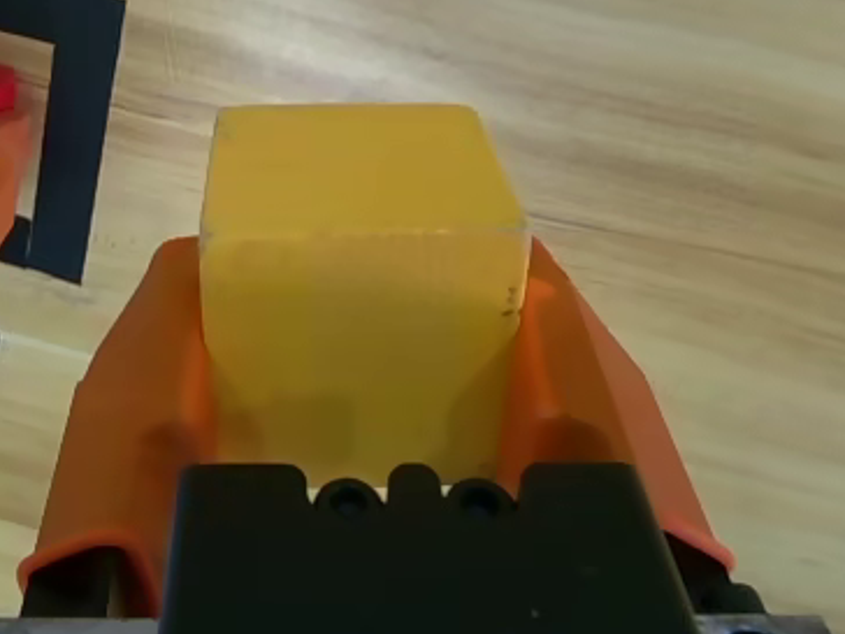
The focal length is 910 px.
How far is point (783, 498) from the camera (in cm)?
32.3
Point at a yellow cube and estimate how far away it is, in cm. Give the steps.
Position in the image: (363, 238)
Endpoints: (200, 292), (523, 292)
Apparent size = 523 - 200 = 323 px
Physical size ≈ 4.1 cm
Depth = focal length · physical size / apparent size = 910 · 4.1 / 323 = 11.6 cm
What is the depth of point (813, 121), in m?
0.265
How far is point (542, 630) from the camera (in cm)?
6.8
